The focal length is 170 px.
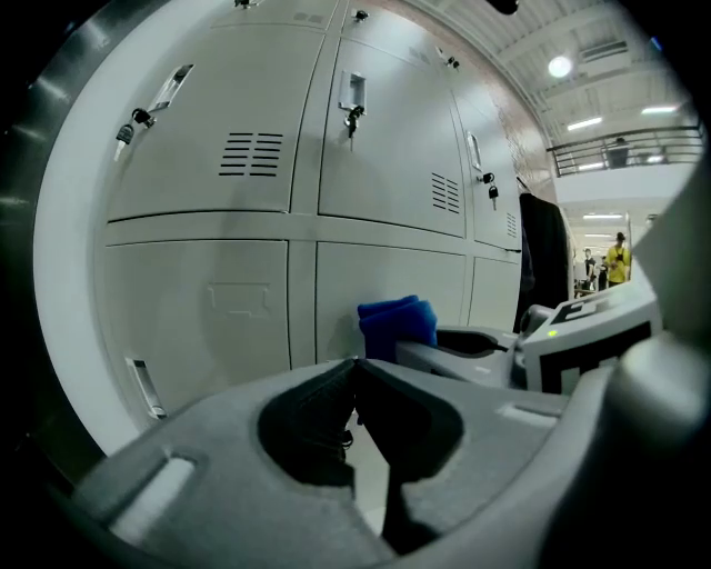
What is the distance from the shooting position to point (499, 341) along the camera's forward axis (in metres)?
0.114

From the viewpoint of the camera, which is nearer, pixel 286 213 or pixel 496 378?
pixel 496 378

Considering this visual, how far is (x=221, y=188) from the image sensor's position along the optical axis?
0.140m

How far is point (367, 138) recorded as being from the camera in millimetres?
190

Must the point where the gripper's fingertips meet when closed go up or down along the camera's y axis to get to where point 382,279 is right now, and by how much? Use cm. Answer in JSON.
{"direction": "up", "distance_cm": 5.7}

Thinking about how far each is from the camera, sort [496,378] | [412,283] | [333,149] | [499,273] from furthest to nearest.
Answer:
[499,273] → [412,283] → [333,149] → [496,378]

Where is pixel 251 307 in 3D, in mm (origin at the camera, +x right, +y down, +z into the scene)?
(-114, 27, 165)

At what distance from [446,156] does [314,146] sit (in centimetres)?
23.6

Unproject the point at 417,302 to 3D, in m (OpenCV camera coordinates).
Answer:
(0.058, 0.020, 0.153)

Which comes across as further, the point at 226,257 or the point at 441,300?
the point at 441,300

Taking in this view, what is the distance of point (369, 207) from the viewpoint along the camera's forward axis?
20.1cm

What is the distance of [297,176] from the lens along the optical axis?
0.167 meters

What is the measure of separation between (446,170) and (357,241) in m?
0.221

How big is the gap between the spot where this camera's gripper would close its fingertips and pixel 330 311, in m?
0.097

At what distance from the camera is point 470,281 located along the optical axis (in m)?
0.285

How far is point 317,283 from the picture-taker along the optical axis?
188mm

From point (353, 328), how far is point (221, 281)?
0.536 ft

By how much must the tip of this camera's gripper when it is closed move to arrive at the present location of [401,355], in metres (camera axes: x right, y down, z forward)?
(0.035, 0.015, 0.037)

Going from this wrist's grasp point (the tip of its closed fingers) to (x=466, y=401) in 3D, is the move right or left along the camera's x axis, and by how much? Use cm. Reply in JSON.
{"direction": "right", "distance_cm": 3.7}

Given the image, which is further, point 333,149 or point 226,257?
point 333,149

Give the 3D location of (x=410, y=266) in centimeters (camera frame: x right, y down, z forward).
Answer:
(7.7, -2.3, 23.1)

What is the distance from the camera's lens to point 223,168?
0.448ft

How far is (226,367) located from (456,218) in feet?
1.330

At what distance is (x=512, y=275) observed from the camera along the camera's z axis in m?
0.360

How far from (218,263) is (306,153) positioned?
160mm

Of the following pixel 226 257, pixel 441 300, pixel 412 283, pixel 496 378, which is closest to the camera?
pixel 496 378

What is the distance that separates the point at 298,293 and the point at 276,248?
56mm
